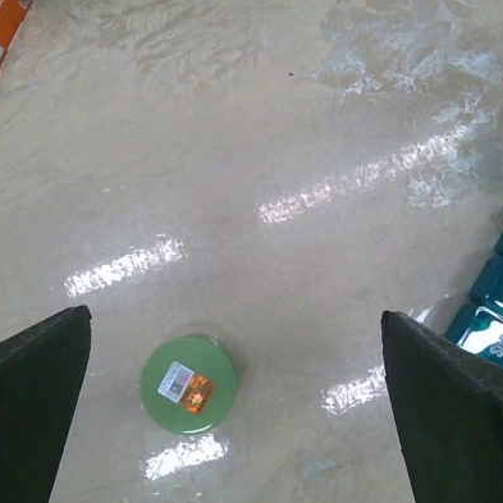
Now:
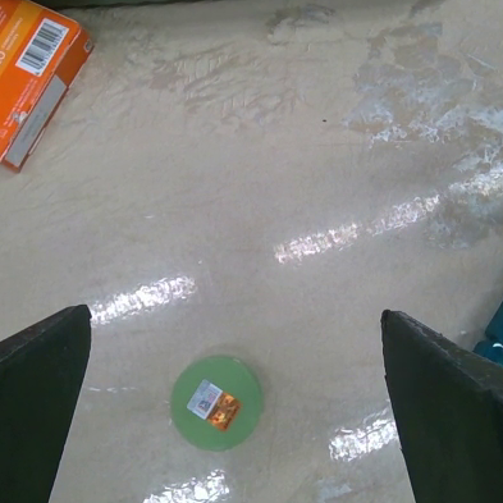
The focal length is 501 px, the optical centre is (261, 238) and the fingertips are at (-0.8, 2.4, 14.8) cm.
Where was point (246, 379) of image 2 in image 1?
[219, 359]
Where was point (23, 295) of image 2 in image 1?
out of view
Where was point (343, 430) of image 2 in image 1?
[324, 404]
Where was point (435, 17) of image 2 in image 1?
out of view
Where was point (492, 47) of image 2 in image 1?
out of view
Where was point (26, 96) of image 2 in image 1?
out of view
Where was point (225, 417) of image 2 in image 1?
[199, 399]
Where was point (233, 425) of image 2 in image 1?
[208, 406]
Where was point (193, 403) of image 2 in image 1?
[164, 387]
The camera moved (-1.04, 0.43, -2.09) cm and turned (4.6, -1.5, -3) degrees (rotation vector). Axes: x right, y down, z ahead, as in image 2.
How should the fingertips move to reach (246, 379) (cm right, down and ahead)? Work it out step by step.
Match in image 1: (219, 359)
Lens distortion: small
Without the rotation = (219, 359) rotated by (-4.6, 1.5, 3) degrees = (224, 400)
Parallax in x = 224 − 246 = -22 px
Pixels from centre = 224 − 261 = -37 px
Depth = (focal length × move right − pixels from centre × move ahead) ÷ parallax = (501 × (-1.04) − (-37) × (-2.09)) ÷ (-22) = (-521.04 − 77.33) ÷ (-22) = -598.37 ÷ (-22) = 27.2 cm
Right of the camera = (x − centre x) × depth ÷ focal length = (246 − 261) × 27.2 ÷ 501 = -0.8 cm
Down from the camera = (y − centre y) × depth ÷ focal length = (379 − 238) × 27.2 ÷ 501 = 7.7 cm
From the fingertips = (right, down, depth) − fingertips = (-0.8, 7.7, 27.2) − (-0.8, 2.4, 14.8) = (0.0, 5.3, 12.4) cm
Between the fingers? no
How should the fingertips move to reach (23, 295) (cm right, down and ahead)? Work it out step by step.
Match in image 1: out of view, so can't triangulate
Estimated depth ≈ 30.0 cm
Right of the camera = (x − centre x) × depth ÷ focal length = (23 − 261) × 30.0 ÷ 501 = -14.3 cm
Down from the camera = (y − centre y) × depth ÷ focal length = (295 − 238) × 30.0 ÷ 501 = 3.4 cm
From the fingertips = (right, down, depth) − fingertips = (-14.3, 3.4, 30.0) − (-0.8, 2.4, 14.8) = (-13.5, 1.0, 15.2) cm
Between the fingers? no
